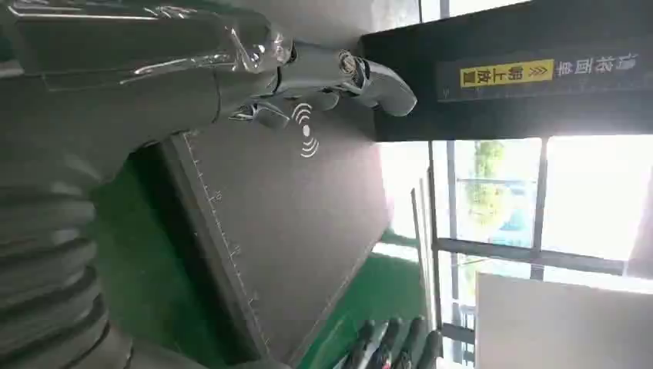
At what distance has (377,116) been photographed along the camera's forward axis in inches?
17.32

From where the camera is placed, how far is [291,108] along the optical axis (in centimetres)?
30.3

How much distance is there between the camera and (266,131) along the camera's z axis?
0.887ft

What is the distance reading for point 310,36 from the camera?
0.320m
